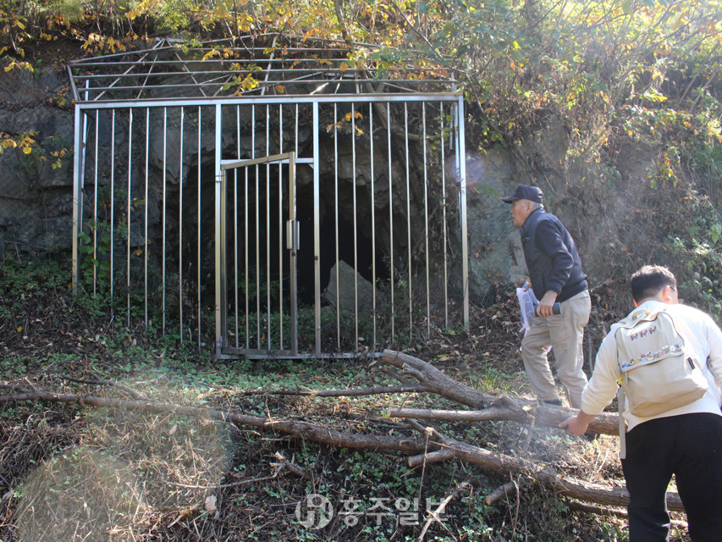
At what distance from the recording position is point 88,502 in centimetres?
335

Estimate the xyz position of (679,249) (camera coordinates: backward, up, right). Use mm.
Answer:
(-6499, 257, 3790)

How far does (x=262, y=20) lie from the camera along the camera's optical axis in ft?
24.7

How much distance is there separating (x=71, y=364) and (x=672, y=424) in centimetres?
521

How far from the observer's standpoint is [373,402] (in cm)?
459

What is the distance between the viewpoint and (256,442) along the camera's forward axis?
3.79 m

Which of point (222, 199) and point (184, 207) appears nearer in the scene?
point (222, 199)

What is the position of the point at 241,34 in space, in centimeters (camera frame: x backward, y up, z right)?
(-802, 349, -176)

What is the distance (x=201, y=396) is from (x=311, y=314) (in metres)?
3.23

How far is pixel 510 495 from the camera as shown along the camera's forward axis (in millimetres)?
3402

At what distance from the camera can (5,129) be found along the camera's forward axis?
7.61 m

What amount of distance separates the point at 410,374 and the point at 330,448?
0.88 metres

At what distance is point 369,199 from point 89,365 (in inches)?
180

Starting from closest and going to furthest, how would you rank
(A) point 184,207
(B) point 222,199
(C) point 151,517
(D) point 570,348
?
(C) point 151,517
(D) point 570,348
(B) point 222,199
(A) point 184,207

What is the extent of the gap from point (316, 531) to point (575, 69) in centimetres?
558

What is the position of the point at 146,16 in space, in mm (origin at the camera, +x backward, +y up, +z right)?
(-7945, 3716, -3129)

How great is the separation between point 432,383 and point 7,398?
3.20 m

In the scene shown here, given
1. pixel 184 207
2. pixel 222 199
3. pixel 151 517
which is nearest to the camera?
pixel 151 517

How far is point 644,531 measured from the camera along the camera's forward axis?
257 centimetres

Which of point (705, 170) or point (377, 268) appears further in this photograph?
point (377, 268)

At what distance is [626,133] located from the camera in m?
7.38

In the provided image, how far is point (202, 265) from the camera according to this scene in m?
8.56

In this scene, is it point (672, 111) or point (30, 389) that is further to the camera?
point (672, 111)
